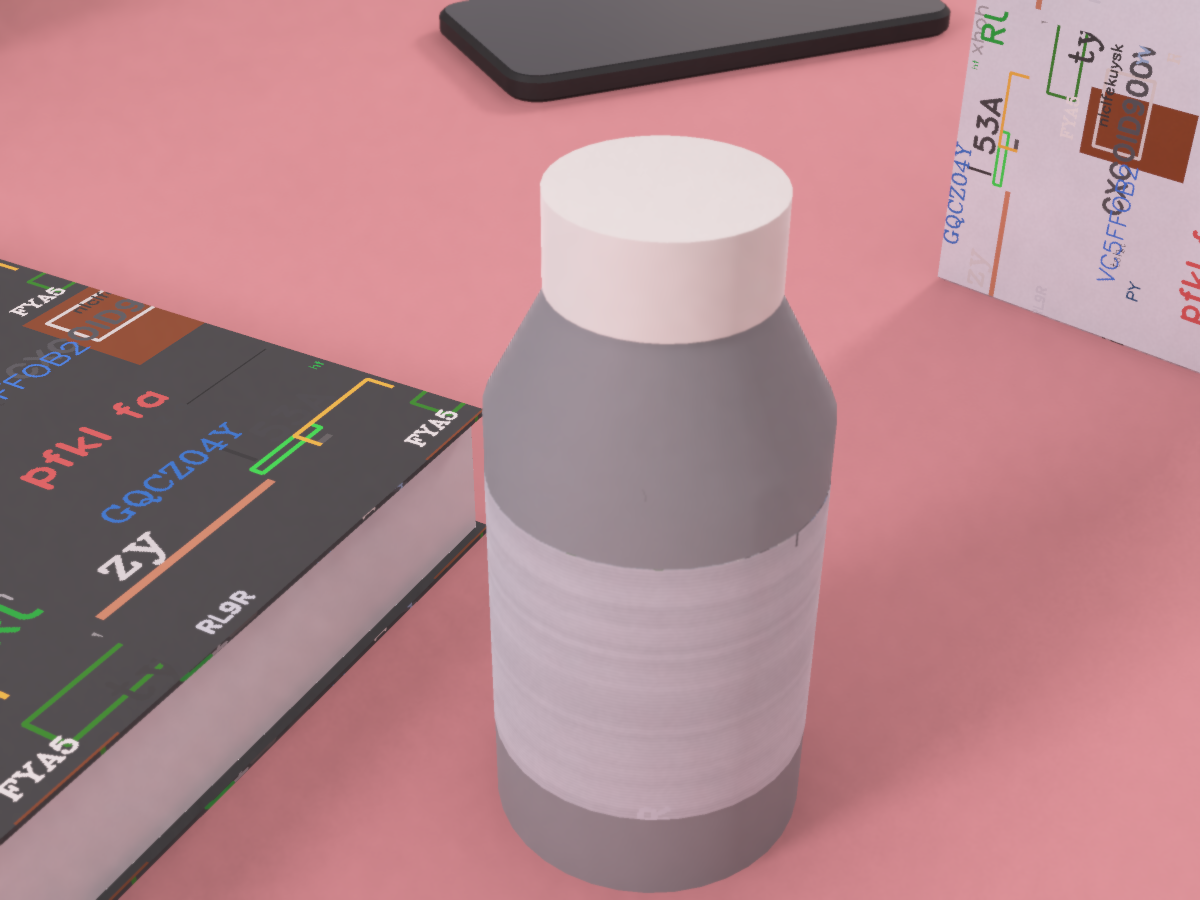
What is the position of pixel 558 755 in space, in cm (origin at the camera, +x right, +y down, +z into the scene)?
(-0.6, 4.1, 21.5)

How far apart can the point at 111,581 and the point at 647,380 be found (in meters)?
0.101

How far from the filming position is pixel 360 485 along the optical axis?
26.0 cm

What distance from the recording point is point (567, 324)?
0.618ft

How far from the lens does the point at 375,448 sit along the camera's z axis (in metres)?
0.269

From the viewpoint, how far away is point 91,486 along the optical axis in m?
0.260

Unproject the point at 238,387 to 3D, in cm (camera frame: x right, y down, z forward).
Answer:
(-6.5, -1.1, 28.5)

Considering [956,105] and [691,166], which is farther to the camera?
[956,105]

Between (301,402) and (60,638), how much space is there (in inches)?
2.69

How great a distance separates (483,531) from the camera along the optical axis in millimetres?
293

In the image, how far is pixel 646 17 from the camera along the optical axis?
50.6 cm

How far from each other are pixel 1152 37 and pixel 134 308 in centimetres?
20.9

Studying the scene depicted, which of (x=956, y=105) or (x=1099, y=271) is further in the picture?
(x=956, y=105)

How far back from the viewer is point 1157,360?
347 mm

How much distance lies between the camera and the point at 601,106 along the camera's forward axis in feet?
1.528

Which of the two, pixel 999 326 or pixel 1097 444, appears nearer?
pixel 1097 444

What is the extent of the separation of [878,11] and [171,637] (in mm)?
363
